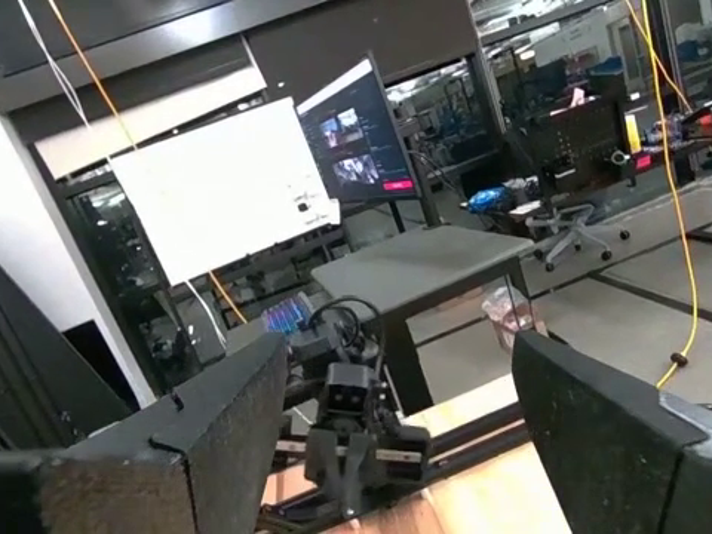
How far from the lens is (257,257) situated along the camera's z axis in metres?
3.538

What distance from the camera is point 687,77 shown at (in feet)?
12.952

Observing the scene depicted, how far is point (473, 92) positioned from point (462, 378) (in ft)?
7.235

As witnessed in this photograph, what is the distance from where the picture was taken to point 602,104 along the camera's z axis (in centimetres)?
223.4

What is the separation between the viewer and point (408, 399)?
3.598 feet

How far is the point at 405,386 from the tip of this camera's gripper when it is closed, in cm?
102.4

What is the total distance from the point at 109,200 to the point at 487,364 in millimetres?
2800

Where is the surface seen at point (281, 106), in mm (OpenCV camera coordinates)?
(-491, -1057, 3163)

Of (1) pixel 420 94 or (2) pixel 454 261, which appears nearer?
(2) pixel 454 261

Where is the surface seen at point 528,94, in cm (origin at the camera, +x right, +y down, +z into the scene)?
(134.3, -134.3, 371.3)

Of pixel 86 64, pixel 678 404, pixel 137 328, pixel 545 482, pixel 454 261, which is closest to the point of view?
pixel 678 404

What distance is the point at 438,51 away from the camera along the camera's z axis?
139.49 inches

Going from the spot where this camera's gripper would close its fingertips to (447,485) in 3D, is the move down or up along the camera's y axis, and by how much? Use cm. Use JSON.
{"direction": "down", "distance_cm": 29.6}

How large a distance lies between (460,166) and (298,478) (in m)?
3.181

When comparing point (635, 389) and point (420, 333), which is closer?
point (635, 389)

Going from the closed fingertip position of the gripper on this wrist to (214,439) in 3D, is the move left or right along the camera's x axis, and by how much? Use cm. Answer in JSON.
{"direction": "left", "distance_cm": 3.1}

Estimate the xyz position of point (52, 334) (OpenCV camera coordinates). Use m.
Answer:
(-1.959, 0.436, 3.102)

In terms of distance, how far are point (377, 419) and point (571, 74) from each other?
13.092 ft

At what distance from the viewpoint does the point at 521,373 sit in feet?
0.331

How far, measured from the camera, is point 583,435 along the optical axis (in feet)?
0.255

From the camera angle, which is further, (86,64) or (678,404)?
(86,64)

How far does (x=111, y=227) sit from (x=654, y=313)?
138.82 inches

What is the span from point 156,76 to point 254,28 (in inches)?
29.76

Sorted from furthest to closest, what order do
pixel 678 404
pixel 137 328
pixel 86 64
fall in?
pixel 137 328
pixel 86 64
pixel 678 404

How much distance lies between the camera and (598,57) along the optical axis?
3743 mm

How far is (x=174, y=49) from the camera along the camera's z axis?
10.853 ft

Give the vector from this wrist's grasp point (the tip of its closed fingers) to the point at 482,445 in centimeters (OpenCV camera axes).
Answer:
(18.1, 25.3, 61.8)
